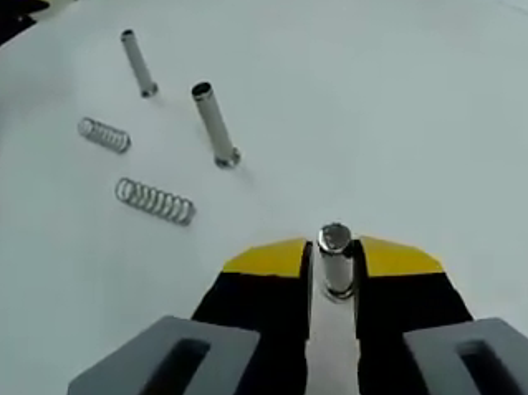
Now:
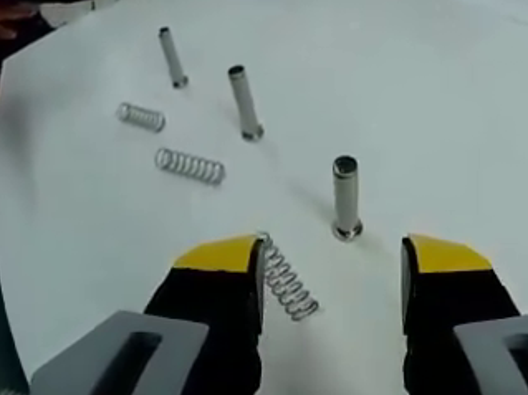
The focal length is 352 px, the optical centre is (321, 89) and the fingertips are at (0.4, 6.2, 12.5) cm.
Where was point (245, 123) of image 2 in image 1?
[218, 148]
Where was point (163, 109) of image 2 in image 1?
[127, 129]
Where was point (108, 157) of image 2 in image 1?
[69, 182]
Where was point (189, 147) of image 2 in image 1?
[155, 176]
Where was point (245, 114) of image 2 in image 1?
[217, 139]
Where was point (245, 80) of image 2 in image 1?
[213, 100]
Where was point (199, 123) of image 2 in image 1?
[170, 138]
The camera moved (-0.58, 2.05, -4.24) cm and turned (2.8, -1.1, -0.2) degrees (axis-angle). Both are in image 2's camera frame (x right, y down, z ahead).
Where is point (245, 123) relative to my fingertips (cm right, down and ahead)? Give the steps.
Match in image 1: (218, 148)
Lens distortion: small
With the camera's turn undone = (218, 148) rotated by (-2.8, 1.1, 0.2) degrees = (224, 165)
Disparity in y = 165 - 123 = 42 px
Pixels from centre = 165 - 89 = 76 px
Depth = (focal length * move down - pixels from centre * move ahead) / disparity = (352 * 2.05 - 76 * (-4.24)) / 42 = (721.6 - (-322.24)) / 42 = 1043.84 / 42 = 24.9 cm
Right of the camera = (x - centre x) * depth / focal length = (245 - 321) * 24.9 / 352 = -5.4 cm
Down from the camera = (y - centre y) * depth / focal length = (123 - 89) * 24.9 / 352 = 2.4 cm
From the fingertips = (right, down, depth) - fingertips = (-5.4, 2.4, 24.9) - (0.4, 6.2, 12.5) = (-5.8, -3.8, 12.4) cm
Between the fingers? no
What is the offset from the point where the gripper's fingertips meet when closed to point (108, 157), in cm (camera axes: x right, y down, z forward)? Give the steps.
Match in image 1: (69, 182)
Lens distortion: too large to triangulate
Depth by eye: about 24.2 cm
Right of the camera: about -17.1 cm
Down from the camera: about 5.5 cm
From the fingertips = (right, down, depth) - fingertips = (-17.1, 5.5, 24.2) - (0.4, 6.2, 12.5) = (-17.5, -0.7, 11.7) cm
Between the fingers? no
